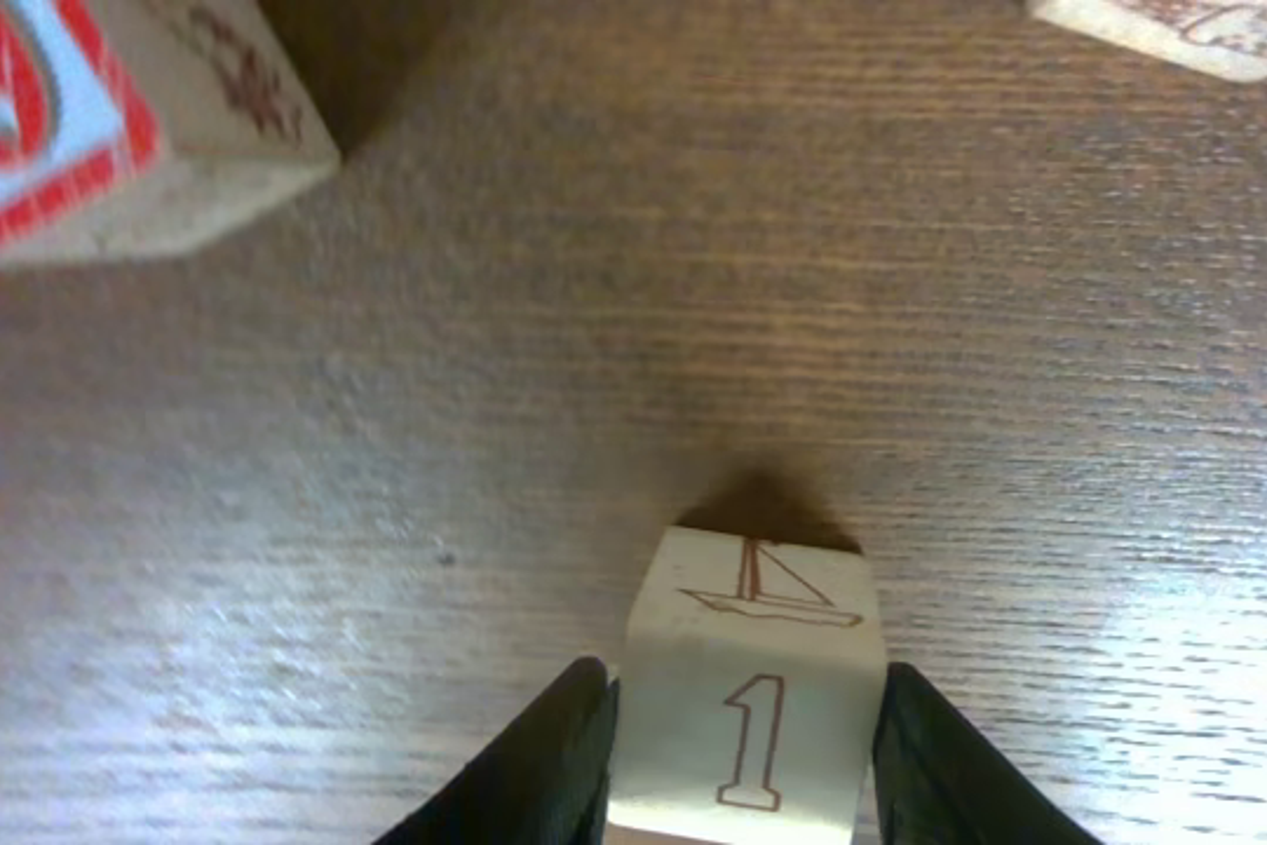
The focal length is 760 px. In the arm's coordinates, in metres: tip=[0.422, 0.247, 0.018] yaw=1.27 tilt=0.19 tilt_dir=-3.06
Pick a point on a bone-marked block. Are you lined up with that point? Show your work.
Bone-marked block: pixel (160, 130)
Where the gripper would land: (737, 700)
Gap right in the image ≈ -0.058 m
Gap up in the image ≈ 0.067 m
Image right, in the arm's axes = (cos(yaw), sin(yaw)) = (cos(1.27), sin(1.27)) = (0.296, 0.955)
Image up, in the arm's axes = (-sin(yaw), cos(yaw)) = (-0.955, 0.296)
Move = gap right · image right + gap up · image up = -0.058 · (0.296, 0.955) + 0.067 · (-0.955, 0.296) = (-0.081, -0.036) m
New position = tip + move = (0.422, 0.247) + (-0.081, -0.036) = (0.341, 0.211) m
Length of the move = √((-0.081)² + (-0.036)²) = 0.089 m
Lined up (within 0.02 m)? 0.089 ≥ 0.02, so no
